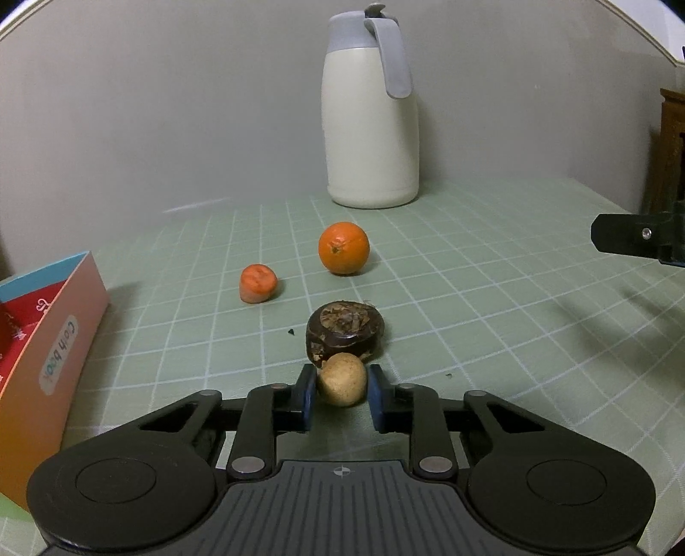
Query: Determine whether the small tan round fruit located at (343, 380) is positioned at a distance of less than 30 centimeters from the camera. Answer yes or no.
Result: yes
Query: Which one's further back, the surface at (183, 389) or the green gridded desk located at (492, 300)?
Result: green gridded desk located at (492, 300)
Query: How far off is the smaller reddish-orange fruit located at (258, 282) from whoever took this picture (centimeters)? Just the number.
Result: 23.8
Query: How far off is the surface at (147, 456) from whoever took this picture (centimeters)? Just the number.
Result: 5.6
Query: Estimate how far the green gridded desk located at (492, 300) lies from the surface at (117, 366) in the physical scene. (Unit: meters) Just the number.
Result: 0.286
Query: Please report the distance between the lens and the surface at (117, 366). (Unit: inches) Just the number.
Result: 7.4
